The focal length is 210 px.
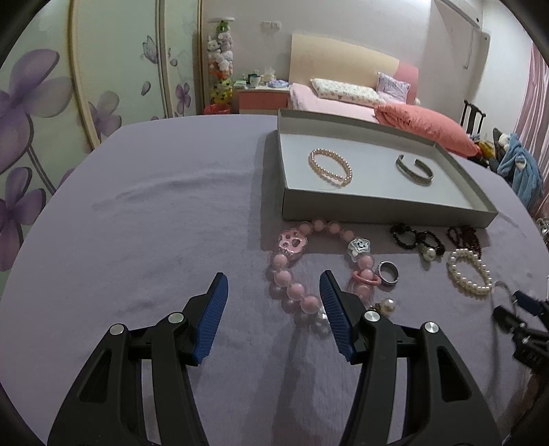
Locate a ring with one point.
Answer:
[388, 273]

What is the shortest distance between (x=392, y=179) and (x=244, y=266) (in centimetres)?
22.2

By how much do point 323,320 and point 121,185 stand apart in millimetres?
261

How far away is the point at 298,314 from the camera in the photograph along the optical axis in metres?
0.130

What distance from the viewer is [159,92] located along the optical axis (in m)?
1.026

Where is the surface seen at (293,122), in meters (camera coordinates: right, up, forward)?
(0.031, 0.157, 0.305)

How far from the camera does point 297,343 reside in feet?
0.381

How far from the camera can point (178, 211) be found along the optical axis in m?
0.185

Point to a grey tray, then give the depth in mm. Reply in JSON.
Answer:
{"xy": [377, 208], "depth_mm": 169}

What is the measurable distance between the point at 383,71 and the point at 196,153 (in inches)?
92.16

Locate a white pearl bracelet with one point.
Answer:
(456, 278)

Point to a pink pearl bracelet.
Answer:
[347,168]

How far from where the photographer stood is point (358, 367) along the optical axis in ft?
0.342

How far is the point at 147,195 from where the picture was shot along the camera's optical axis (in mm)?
199

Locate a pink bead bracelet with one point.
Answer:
[295, 290]

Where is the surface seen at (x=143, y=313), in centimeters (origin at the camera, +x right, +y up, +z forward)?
(-9.2, -6.3, 11.8)

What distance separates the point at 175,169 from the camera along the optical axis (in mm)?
231

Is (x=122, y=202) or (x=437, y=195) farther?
(x=437, y=195)

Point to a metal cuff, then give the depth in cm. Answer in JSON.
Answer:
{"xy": [412, 173], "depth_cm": 25.2}

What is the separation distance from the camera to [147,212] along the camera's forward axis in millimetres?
181

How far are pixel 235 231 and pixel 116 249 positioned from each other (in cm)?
11.3

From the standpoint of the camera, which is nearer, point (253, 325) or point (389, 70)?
point (253, 325)

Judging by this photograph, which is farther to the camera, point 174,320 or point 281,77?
point 281,77
